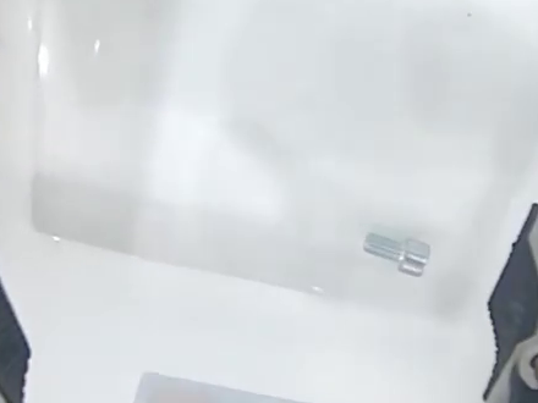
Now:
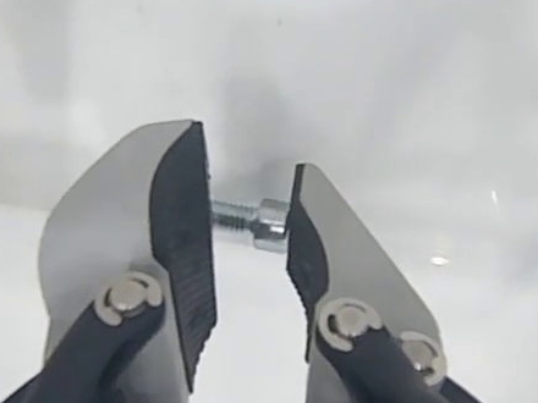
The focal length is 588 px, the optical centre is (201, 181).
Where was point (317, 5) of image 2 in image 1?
[255, 127]
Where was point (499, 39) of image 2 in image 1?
[365, 152]
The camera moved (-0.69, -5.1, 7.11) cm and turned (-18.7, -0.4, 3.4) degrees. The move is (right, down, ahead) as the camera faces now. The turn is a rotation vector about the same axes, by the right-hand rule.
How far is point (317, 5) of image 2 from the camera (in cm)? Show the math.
Match in image 1: (255, 127)
Lens distortion: small
With the camera's turn undone = (255, 127) rotated by (18.7, 0.4, -3.4) degrees = (255, -84)
Disparity in y = -84 - 5 = -89 px
Pixels from centre = -84 - 181 = -265 px
Depth = (focal length * move down - pixels from centre * move ahead) / disparity = (588 * (-5.1) - (-265) * 7.11) / (-89) = (-2998.8 - (-1884.15)) / (-89) = -1114.65 / (-89) = 12.5 cm
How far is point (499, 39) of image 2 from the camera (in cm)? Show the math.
Match in image 1: (365, 152)
Lens distortion: small
With the camera's turn undone = (365, 152) rotated by (18.7, 0.4, -3.4) degrees = (374, -62)
Disparity in x = 374 - 499 = -125 px
Pixels from centre = 374 - 201 = 173 px
Depth = (focal length * move right - pixels from centre * move ahead) / disparity = (588 * (-0.69) - 173 * 7.11) / (-125) = (-405.72 - 1230.03) / (-125) = -1635.75 / (-125) = 13.1 cm
